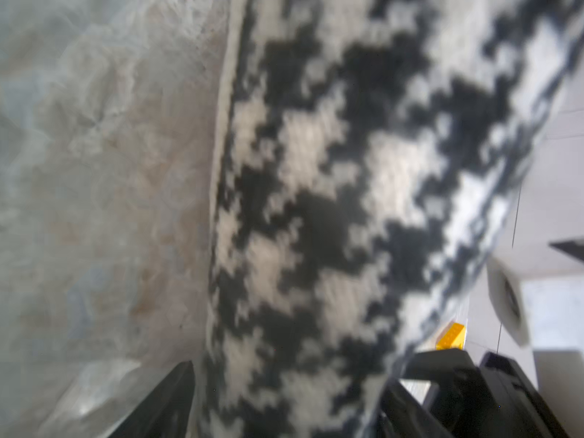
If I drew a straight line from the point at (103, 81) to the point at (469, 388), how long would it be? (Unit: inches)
8
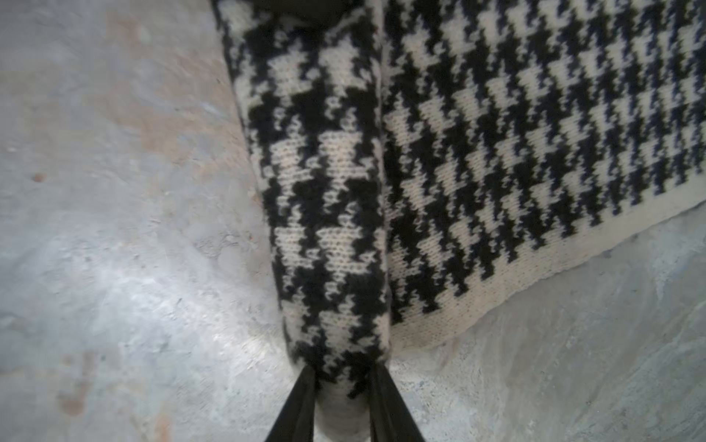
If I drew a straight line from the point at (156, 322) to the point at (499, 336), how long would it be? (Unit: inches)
8
